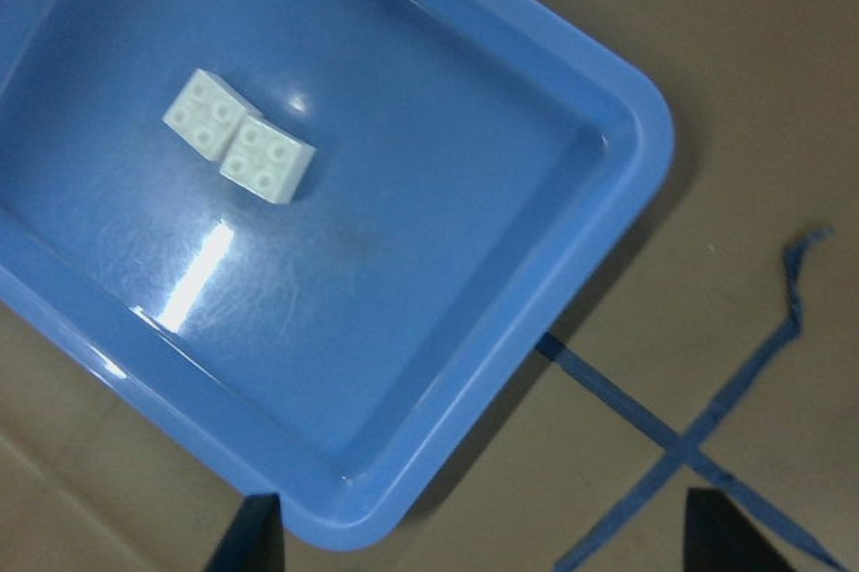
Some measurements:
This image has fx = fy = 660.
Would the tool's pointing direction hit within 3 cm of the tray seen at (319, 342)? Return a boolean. False
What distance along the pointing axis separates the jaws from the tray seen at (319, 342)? 0.180 m.
